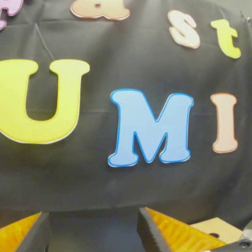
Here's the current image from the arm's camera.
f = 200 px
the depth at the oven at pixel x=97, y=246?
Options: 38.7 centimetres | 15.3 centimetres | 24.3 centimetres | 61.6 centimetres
38.7 centimetres
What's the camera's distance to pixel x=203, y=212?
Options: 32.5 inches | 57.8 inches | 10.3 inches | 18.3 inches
32.5 inches
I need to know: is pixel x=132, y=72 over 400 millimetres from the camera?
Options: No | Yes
Yes
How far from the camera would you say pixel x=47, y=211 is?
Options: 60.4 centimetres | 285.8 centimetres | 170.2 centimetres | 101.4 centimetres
60.4 centimetres
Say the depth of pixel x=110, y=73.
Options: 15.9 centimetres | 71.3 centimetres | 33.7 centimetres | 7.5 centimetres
71.3 centimetres
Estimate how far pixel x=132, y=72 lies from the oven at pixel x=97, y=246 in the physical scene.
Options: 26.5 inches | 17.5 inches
26.5 inches
